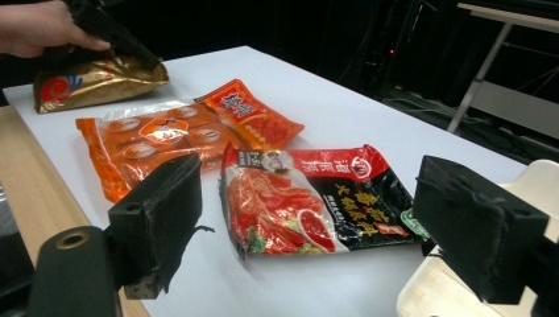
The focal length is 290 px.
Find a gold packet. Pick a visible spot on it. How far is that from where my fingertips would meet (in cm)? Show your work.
Where the fingertips would meet: pixel (301, 180), depth ≈ 11.2 cm
Gold packet: pixel (99, 82), depth ≈ 42.5 cm
Ahead = object depth − fingertip depth = 42.5 − 11.2 = 31.3 cm
Right of the fingertips ≈ -27.6 cm
Down from the fingertips ≈ -12.2 cm
Straight-line distance = √(ahead² + right² + down²) = √(31.3² + (-27.6)² + (-12.2)²) = 43.5 cm
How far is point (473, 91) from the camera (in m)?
1.472
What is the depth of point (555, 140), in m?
1.676
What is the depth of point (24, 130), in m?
0.395
